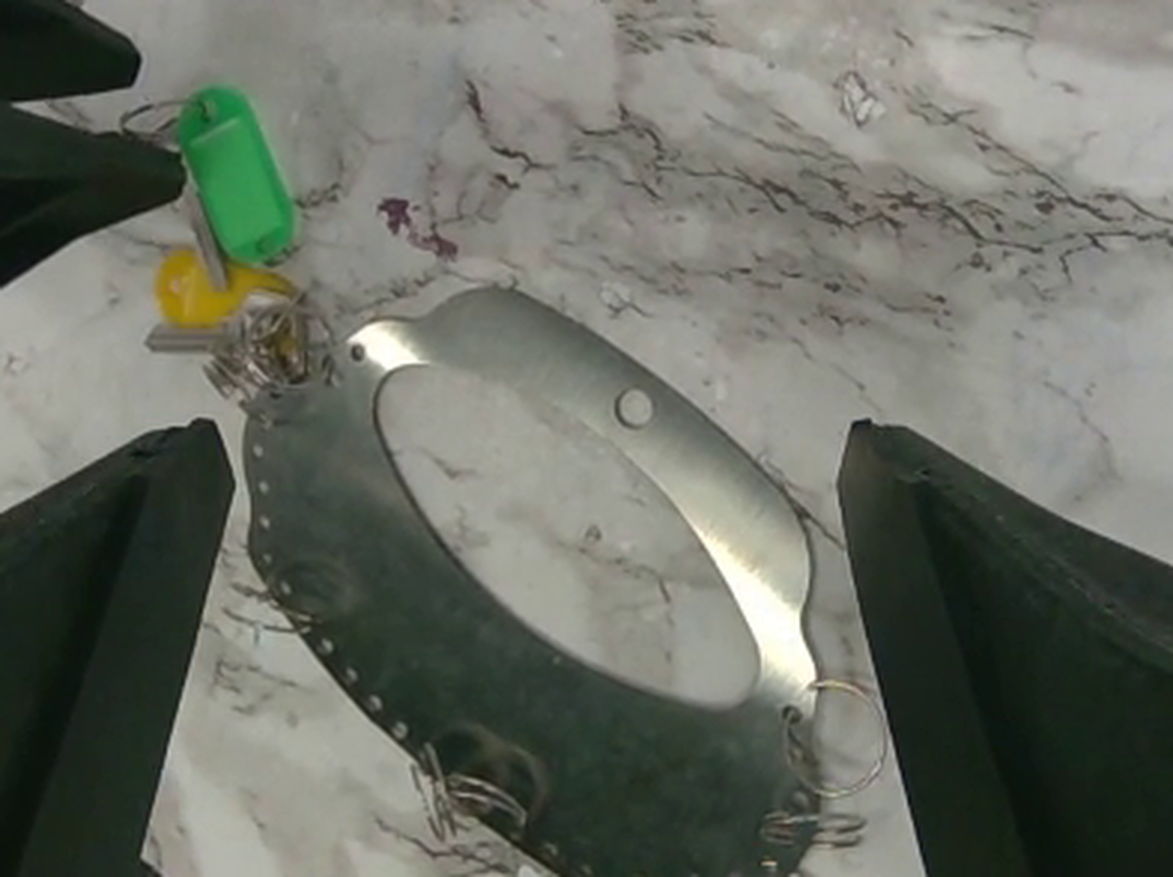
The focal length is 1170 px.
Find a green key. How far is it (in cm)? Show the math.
Position in the image: (240, 186)
Endpoints: (200, 94), (271, 261)
Span in pixels = √((271 − 200)² + (261 − 94)²) = 181 px
Actual span ≈ 4.8 cm
Depth = focal length × actual span / span in pixels = 1170 × 4.8 / 181 = 31.0 cm
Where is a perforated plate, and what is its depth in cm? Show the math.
Position in the image: (652, 786)
Endpoints: (336, 385), (808, 810)
Span in pixels = √((808 − 336)² + (810 − 385)²) = 635 px
Actual span ≈ 15.1 cm
Depth = focal length × actual span / span in pixels = 1170 × 15.1 / 635 = 27.8 cm
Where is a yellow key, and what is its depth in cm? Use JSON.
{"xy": [192, 299], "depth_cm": 31.8}
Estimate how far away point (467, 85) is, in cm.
28.1
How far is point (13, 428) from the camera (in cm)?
35.1
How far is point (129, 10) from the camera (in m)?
0.32
